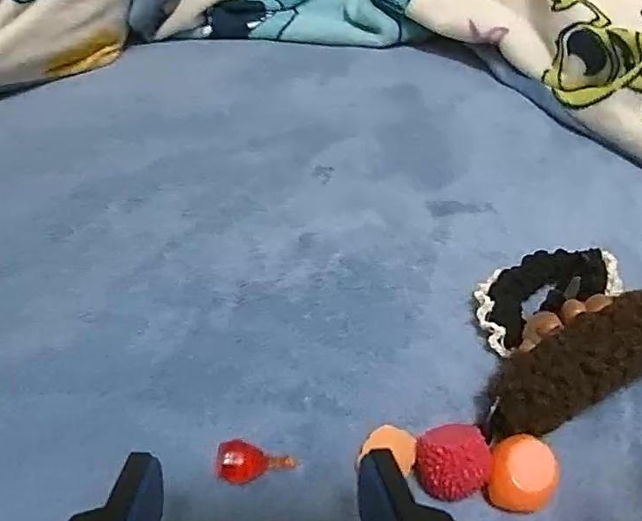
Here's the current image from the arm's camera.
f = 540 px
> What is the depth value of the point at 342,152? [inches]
12.1 inches
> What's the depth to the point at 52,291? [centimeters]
21.9 centimeters
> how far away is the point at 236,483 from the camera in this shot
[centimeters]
15.9 centimeters
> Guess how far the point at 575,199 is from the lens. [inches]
11.4 inches
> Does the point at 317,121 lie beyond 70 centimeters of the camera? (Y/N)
N
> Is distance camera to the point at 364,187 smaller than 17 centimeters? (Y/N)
N
